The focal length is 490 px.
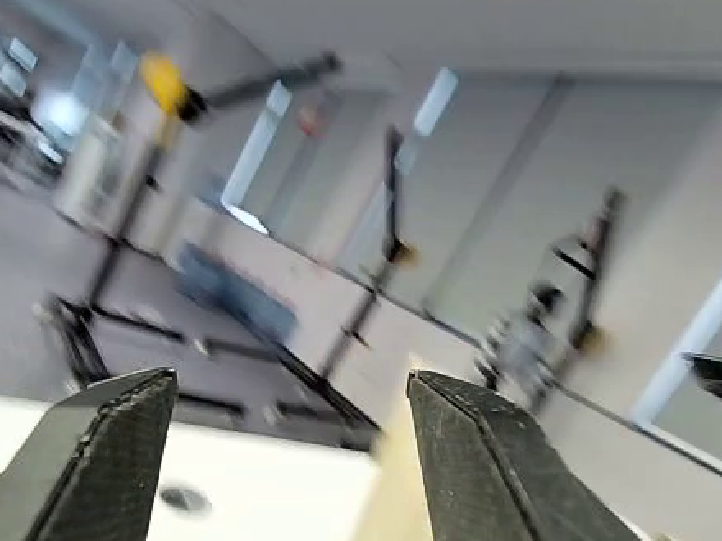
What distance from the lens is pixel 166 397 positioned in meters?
0.088

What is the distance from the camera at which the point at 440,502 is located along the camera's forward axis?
8.0cm

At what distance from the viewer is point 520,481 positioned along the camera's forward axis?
61 mm

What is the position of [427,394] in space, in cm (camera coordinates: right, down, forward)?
(1.2, 2.2, 8.9)

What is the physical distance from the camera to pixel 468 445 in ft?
0.234

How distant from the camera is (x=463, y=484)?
72 mm

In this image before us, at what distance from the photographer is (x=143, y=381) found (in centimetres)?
8.1

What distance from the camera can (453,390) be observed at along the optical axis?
8.3 cm

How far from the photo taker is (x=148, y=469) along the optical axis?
0.078 meters

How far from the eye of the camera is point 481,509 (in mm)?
65

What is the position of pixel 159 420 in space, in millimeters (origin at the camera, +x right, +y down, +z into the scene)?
(-36, 27, 84)

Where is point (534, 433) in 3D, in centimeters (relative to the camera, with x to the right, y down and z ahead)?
(2.4, 2.3, 7.0)
